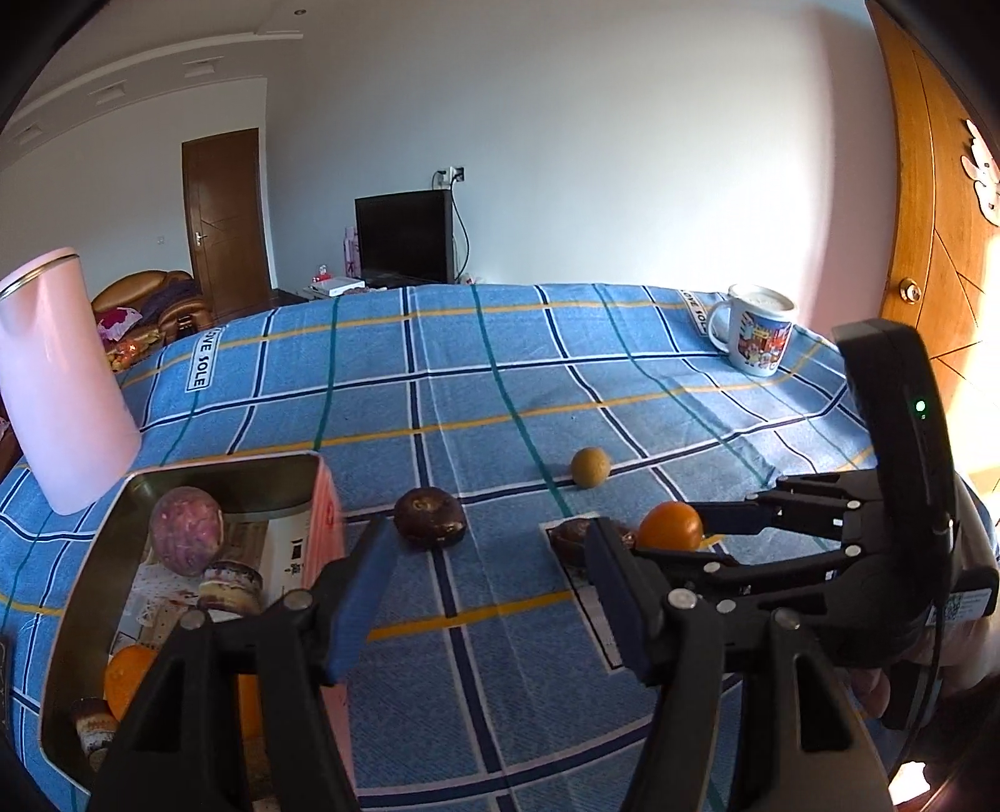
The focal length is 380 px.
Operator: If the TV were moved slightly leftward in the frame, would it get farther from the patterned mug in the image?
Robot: yes
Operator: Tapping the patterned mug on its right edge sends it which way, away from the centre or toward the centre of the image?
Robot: toward the centre
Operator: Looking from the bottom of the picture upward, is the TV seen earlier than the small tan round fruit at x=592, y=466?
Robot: no
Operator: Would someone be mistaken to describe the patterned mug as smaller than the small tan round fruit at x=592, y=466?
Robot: yes
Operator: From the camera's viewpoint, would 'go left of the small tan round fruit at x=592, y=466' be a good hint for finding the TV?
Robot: yes
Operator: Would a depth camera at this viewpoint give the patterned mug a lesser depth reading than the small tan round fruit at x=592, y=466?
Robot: no
